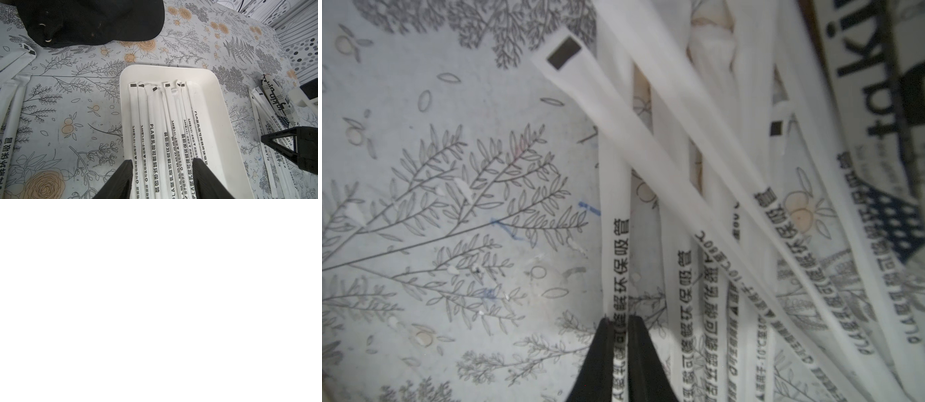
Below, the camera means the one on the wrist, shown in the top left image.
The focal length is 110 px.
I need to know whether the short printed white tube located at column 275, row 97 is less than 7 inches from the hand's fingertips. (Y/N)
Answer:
N.
